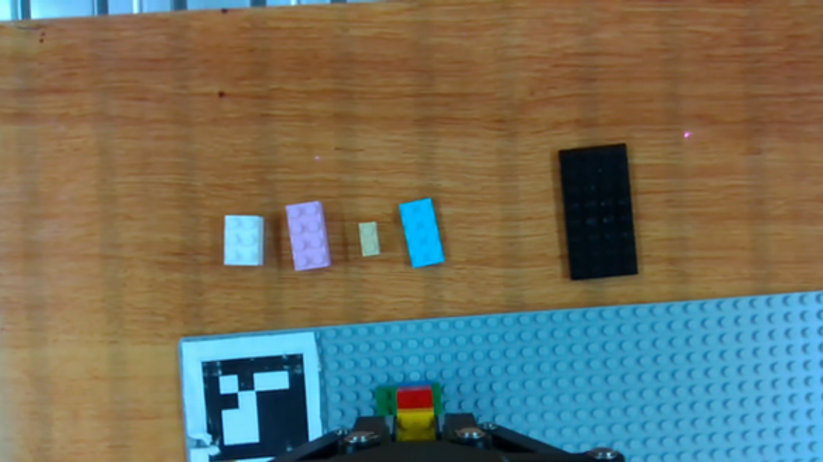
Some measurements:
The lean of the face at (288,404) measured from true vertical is 89 degrees.
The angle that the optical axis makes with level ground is 87 degrees.
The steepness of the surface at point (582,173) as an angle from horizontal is 2 degrees.
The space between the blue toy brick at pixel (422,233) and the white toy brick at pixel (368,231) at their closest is 12mm.
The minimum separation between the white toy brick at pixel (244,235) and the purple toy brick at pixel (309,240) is 14mm.
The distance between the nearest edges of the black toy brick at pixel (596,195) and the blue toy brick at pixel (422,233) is 60mm.
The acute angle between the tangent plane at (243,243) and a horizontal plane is 2 degrees.
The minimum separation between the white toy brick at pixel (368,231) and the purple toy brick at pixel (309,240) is 15mm.
